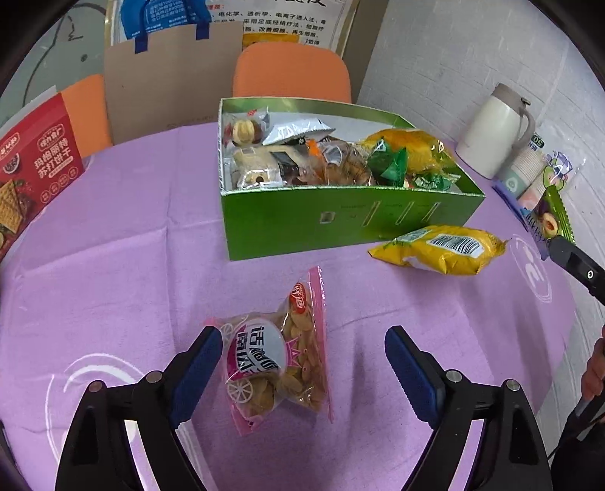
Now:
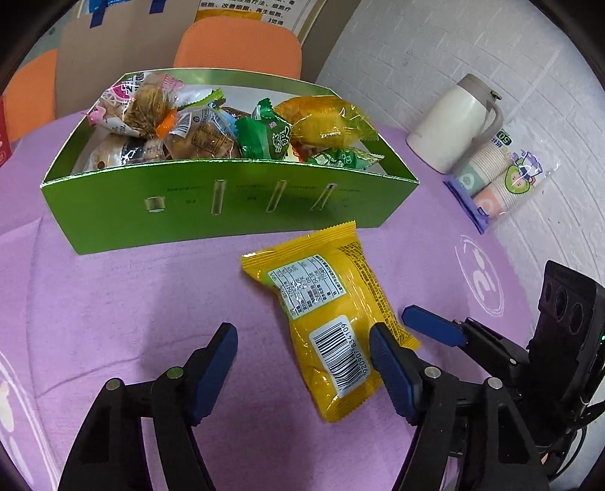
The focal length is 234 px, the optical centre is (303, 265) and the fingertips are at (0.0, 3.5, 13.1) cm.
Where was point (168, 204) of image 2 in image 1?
[336, 217]
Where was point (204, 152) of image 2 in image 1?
[347, 178]
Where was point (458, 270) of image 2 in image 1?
[514, 263]
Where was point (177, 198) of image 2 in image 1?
[344, 214]
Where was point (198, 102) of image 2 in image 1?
[313, 132]
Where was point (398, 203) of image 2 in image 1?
[471, 213]
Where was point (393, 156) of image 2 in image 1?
[465, 176]
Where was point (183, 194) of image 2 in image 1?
[350, 210]
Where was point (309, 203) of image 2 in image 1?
[421, 217]
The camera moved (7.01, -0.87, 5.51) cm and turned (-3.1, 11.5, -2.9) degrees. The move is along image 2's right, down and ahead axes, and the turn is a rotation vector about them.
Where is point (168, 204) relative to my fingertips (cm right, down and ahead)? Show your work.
Same point in image 1: (336, 217)
Lens distortion: too large to triangulate
Estimated depth ≈ 11.6 cm
Right of the camera ≈ -7.9 cm
Down from the camera ≈ -3.6 cm
From the fingertips = (right, down, depth) - fingertips = (-7.9, -3.6, 11.6) - (0.0, 3.5, 13.1) = (-7.9, -7.1, -1.5) cm
Is that point where the fingertips would close? no
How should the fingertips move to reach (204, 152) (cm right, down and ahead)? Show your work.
Same point in image 1: (347, 178)
Lens distortion: too large to triangulate
Estimated depth ≈ 12.3 cm
Right of the camera ≈ -6.2 cm
Down from the camera ≈ -7.0 cm
From the fingertips = (right, down, depth) - fingertips = (-6.2, -7.0, 12.3) - (0.0, 3.5, 13.1) = (-6.2, -10.5, -0.8) cm
Is that point where the fingertips would close? no
